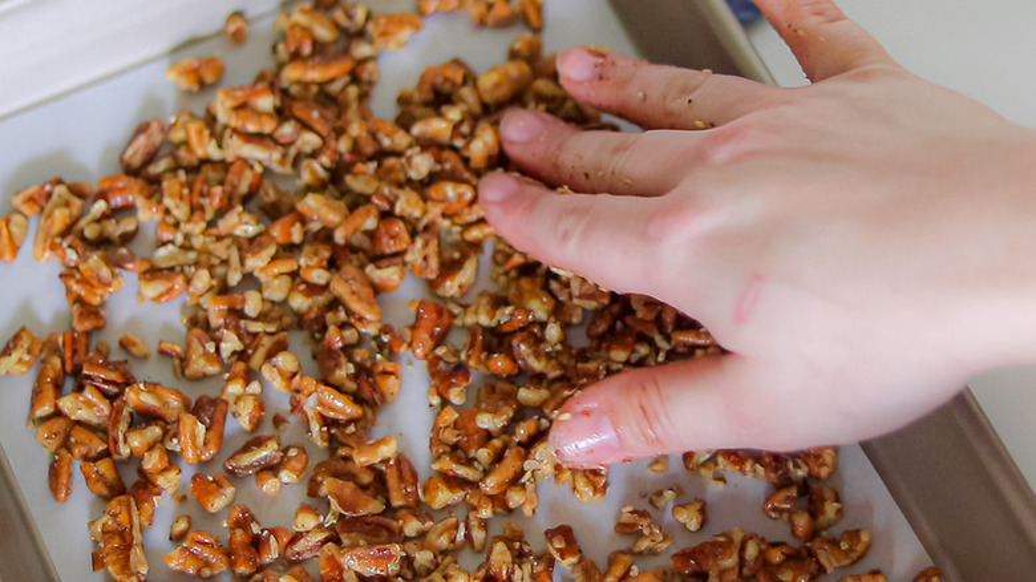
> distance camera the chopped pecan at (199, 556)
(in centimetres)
The camera is 38.1 cm from the chopped pecan at (199, 556).
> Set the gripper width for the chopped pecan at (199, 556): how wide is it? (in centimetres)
About 1.2 cm across.
